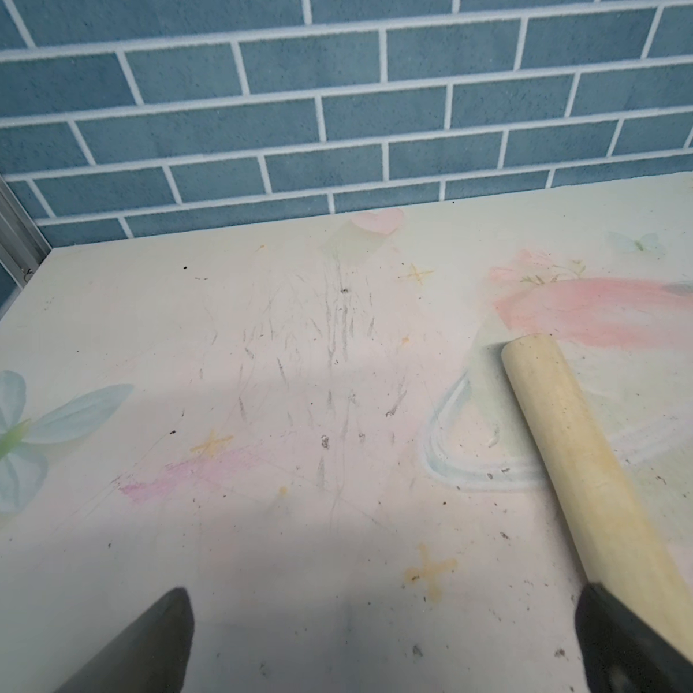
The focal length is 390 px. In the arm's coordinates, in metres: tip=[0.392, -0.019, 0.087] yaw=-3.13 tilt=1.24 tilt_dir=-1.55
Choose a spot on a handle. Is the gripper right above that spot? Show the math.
Handle: at (621, 547)
Spot straight below the gripper: (389, 659)
Offset right in the image ~ 0.094 m
Offset up in the image ~ 0.032 m
Image right, in the arm's axes = (cos(yaw), sin(yaw)) = (cos(-3.13), sin(-3.13)) = (-1.000, -0.012)
Image up, in the arm's axes = (-sin(yaw), cos(yaw)) = (0.012, -1.000)
Move = offset right * image right + offset up * image up = 0.094 * (-1.000, -0.012) + 0.032 * (0.012, -1.000) = (-0.094, -0.033) m
New position = tip + move = (0.392, -0.019) + (-0.094, -0.033) = (0.298, -0.052) m
Length of the move = sqrt((-0.094)**2 + (-0.033)**2) = 0.100 m
Lined up (within 0.02 m)? 0.100 >= 0.02, so no
